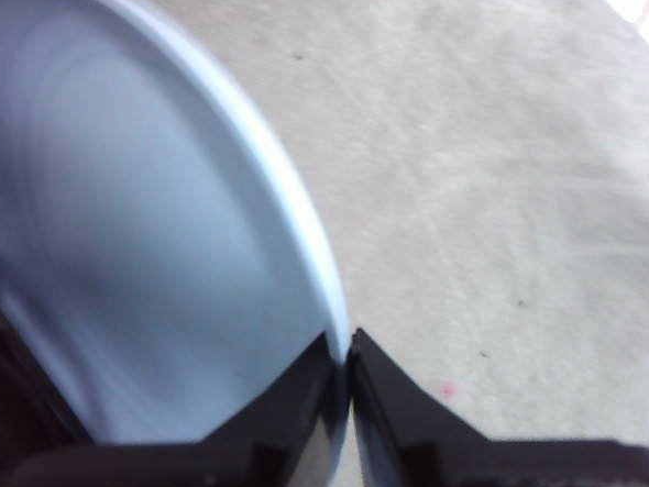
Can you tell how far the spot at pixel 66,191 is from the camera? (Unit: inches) roughly 7 inches
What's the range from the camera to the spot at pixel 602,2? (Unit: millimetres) roughly 538 millimetres
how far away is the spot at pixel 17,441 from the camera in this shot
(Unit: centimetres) roughly 22 centimetres
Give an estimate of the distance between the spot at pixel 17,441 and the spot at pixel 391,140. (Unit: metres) roughly 0.29 metres
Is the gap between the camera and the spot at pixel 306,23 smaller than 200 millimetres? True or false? false
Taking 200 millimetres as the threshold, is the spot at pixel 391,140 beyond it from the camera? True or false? true
